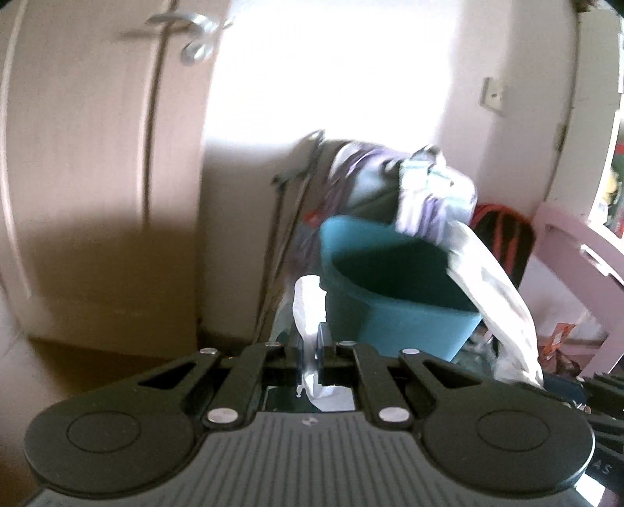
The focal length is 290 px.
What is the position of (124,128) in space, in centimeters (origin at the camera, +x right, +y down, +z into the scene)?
(-40.9, -28.8, 50.5)

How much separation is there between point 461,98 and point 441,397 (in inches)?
29.72

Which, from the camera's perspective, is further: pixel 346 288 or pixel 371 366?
pixel 346 288

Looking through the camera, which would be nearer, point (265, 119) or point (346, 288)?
point (346, 288)

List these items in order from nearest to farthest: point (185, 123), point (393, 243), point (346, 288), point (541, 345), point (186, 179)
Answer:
point (346, 288)
point (393, 243)
point (185, 123)
point (186, 179)
point (541, 345)

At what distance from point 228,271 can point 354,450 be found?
32.19 inches

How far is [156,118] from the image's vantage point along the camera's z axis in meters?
0.511

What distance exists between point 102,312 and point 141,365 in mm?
225

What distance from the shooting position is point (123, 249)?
64.8 centimetres

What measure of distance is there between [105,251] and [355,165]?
25.80 inches

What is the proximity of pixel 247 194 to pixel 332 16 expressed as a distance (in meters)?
0.497

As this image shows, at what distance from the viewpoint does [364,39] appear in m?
0.527

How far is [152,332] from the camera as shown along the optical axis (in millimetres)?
797

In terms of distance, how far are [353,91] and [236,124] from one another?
28.8cm

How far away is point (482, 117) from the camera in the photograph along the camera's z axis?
59.1cm

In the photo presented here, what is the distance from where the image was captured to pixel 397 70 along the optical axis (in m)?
0.560

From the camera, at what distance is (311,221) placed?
62.7cm

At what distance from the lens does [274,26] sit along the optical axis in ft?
1.695

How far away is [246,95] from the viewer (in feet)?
1.978

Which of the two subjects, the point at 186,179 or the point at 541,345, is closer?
the point at 186,179

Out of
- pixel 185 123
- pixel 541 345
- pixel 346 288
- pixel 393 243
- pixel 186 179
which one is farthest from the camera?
pixel 541 345

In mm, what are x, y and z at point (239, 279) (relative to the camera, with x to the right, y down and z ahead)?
(-205, 63, 841)

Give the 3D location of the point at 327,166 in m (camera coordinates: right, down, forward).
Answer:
(0.043, -0.216, 0.666)
